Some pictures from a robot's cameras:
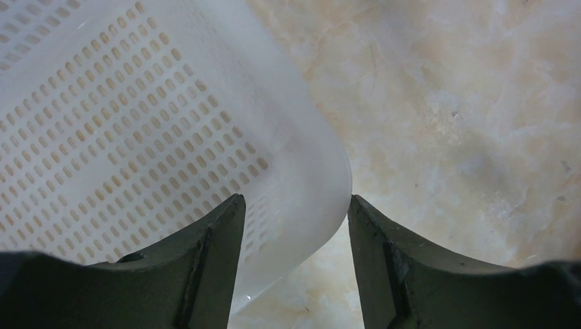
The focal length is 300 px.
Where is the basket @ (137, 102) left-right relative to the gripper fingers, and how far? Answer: left by 13.1 cm
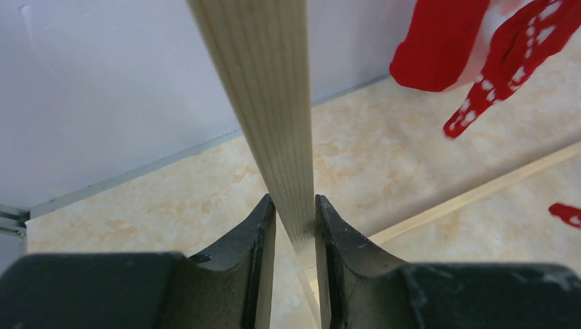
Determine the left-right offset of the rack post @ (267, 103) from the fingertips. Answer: left by 0.6 cm
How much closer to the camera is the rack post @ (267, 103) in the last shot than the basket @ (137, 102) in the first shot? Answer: 18.1 cm
